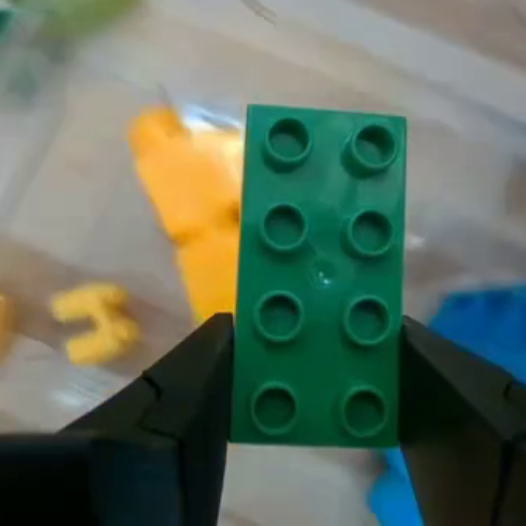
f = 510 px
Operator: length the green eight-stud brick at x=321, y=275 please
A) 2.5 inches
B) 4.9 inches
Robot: A
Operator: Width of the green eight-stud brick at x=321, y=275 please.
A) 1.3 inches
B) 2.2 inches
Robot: A
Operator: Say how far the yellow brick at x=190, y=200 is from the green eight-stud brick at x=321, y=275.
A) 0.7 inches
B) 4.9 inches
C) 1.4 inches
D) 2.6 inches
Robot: B
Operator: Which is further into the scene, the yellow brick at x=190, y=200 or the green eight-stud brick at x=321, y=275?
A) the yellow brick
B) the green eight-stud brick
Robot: A
